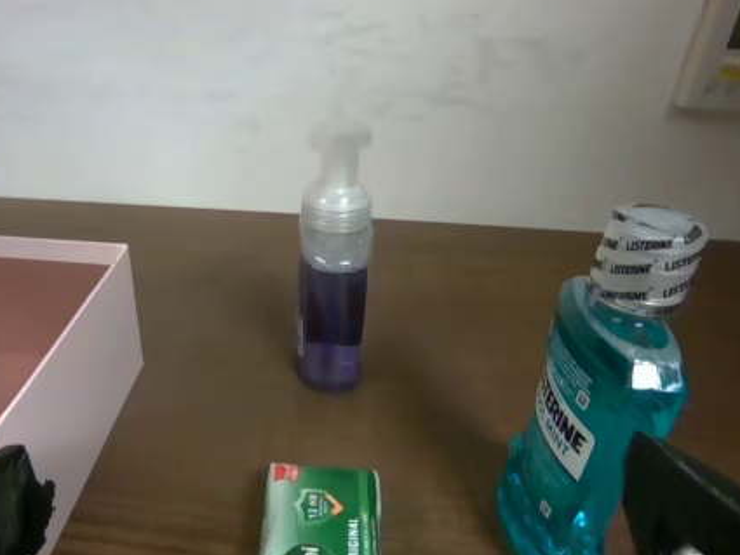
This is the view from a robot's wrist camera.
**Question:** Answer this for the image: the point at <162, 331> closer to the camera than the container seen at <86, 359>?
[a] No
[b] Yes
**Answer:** [a] No

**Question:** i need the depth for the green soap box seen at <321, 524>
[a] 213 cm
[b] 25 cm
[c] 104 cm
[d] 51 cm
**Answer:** [b] 25 cm

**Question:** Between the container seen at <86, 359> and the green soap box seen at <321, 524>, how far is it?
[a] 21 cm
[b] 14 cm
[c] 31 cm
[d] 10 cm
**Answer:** [b] 14 cm

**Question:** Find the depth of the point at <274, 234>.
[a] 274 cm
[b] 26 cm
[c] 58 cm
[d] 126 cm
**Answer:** [c] 58 cm

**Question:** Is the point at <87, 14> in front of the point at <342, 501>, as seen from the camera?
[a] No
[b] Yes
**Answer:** [a] No

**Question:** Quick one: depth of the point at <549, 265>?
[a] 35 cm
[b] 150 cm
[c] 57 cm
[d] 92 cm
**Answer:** [c] 57 cm

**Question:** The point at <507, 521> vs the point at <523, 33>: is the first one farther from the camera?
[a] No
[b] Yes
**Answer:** [a] No

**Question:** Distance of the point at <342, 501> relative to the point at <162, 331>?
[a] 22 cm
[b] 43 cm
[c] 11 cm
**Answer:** [a] 22 cm

